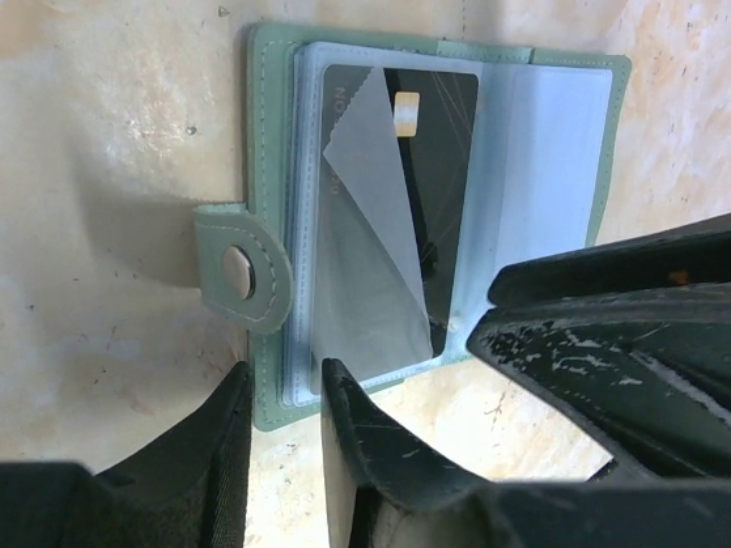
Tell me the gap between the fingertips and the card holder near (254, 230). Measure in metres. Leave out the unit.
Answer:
0.048
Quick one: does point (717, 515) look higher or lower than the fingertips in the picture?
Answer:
lower
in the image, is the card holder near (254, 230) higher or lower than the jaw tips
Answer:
higher
